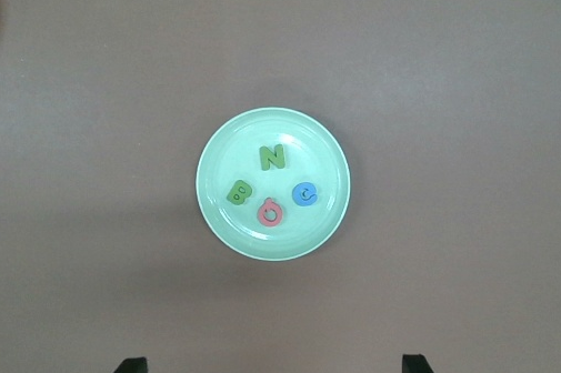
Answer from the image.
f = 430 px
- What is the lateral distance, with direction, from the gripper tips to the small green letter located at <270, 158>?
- Left: 1.1 in.
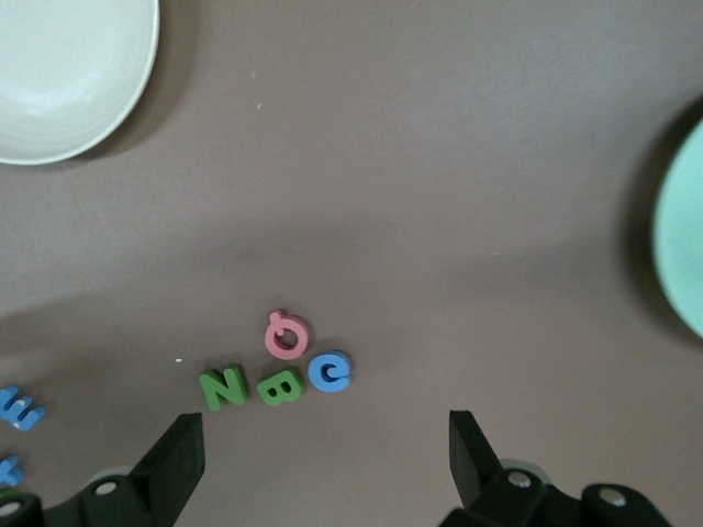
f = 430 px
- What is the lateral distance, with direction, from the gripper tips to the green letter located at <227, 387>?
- Left: 3.4 in.
